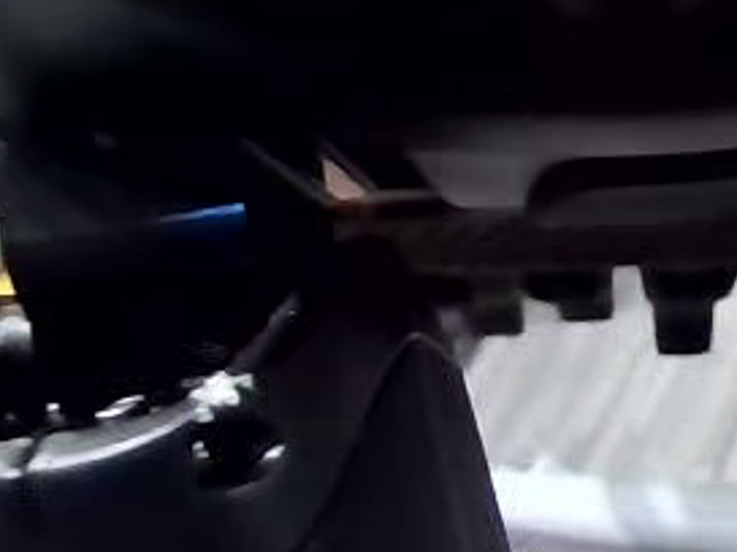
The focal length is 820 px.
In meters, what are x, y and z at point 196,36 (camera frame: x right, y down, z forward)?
(-0.011, -0.015, 0.059)

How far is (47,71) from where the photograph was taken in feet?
0.21

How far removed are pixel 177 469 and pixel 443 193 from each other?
0.03 m

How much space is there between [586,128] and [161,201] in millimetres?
30

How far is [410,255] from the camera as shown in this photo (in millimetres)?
75

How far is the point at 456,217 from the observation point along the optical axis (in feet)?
0.24

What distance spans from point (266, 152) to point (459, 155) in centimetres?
1.4

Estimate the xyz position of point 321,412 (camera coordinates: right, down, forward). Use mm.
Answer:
(-3, 10, 58)

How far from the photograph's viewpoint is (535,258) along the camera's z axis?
7.5 cm

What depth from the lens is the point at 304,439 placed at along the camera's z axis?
5.7 cm

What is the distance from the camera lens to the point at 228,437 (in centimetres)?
5.5

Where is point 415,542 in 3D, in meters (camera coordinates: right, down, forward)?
(0.003, 0.020, 0.061)

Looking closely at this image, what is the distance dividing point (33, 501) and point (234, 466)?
0.01 m

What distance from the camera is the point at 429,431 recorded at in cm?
6.4

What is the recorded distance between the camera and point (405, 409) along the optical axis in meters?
0.06

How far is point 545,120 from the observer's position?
0.06 meters

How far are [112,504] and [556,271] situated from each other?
0.04 m

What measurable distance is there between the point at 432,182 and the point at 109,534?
3.4 centimetres
